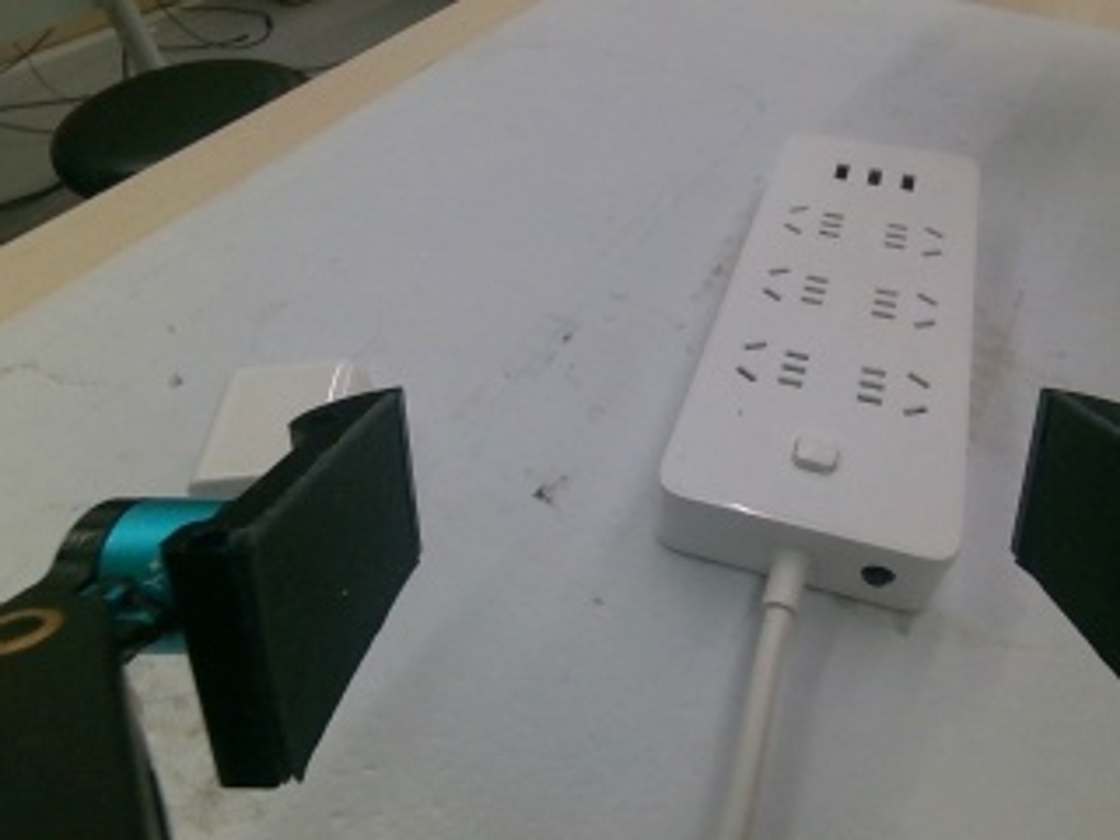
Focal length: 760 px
Q: Ignoring the half of the frame that the strip is missing from, which half remains to look at, left or right?
A: right
Q: If a cloth is pulled across the picture starting from the right edge, which gets covered first: the adapter or the strip?
A: the strip
Q: With the gripper at the image centre, which of its sides is less likely to bump the adapter, left or right?
A: right
